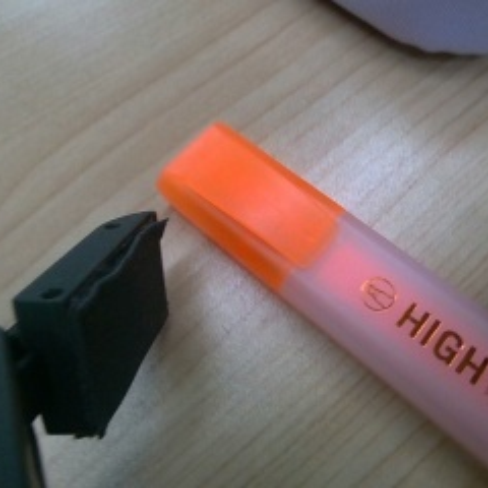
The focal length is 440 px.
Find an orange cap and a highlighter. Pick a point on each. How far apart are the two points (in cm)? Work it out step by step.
Orange cap: pixel (261, 212), depth ≈ 9.7 cm
Highlighter: pixel (430, 340), depth ≈ 8.7 cm
Offset across the image ≈ 4.3 cm
Depth offset = 9.7 − 8.7 = 1.0 cm
Total distance = √(offset across the image² + depth offset²) = √(4.3² + 1.0²) = 4.4 cm
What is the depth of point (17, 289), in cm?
10.6
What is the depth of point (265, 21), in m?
0.137
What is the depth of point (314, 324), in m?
0.103
